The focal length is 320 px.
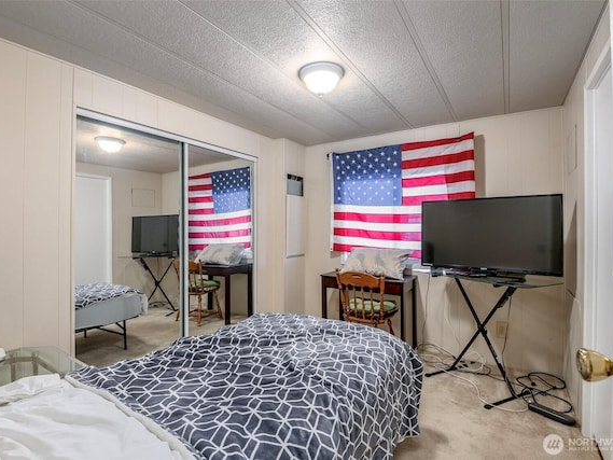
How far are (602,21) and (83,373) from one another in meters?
2.97

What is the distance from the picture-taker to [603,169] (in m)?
1.85

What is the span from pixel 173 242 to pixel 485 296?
293 cm

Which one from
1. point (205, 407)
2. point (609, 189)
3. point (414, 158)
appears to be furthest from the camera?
point (414, 158)

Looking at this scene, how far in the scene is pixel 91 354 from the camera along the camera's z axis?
2.21 meters

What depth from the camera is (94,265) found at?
2.22 metres

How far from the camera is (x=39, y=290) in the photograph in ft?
6.16

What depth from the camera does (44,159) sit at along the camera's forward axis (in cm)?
190

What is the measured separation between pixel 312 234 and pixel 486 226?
1.98 m

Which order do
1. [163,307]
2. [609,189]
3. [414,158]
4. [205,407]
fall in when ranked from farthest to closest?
[414,158], [163,307], [609,189], [205,407]

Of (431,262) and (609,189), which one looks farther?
(431,262)

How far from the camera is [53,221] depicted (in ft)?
6.37

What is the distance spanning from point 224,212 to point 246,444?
8.47 ft

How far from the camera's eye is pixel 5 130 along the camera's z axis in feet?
5.73

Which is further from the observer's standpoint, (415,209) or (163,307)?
(415,209)

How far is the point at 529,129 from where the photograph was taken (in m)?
2.95

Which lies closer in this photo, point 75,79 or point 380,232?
point 75,79

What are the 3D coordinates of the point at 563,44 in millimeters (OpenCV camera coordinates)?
(1471, -1061, 1890)

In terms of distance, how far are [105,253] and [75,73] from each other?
3.99 ft

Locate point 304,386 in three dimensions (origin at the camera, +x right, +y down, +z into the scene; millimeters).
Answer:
(-10, 616, 1272)

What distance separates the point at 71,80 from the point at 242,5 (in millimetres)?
1287

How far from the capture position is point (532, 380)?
277 cm

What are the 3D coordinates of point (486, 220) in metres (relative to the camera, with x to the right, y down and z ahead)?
(1.45, -0.08, 2.66)
